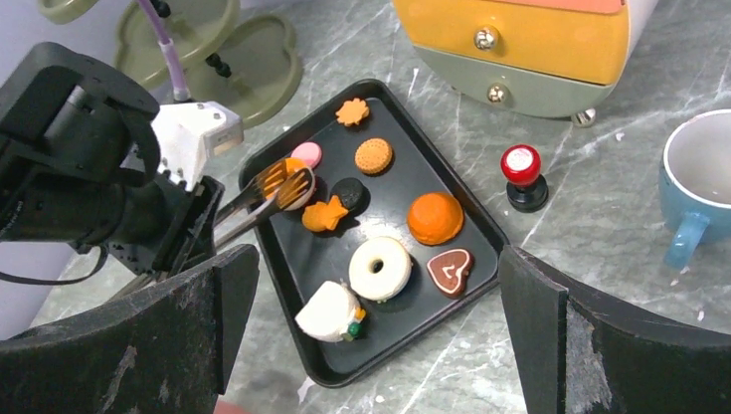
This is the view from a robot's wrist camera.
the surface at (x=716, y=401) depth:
2.0 in.
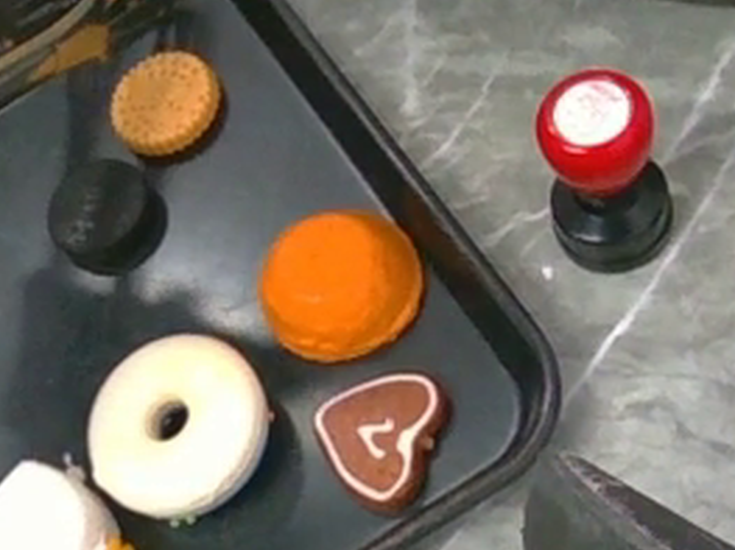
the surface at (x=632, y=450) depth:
16.3 in.
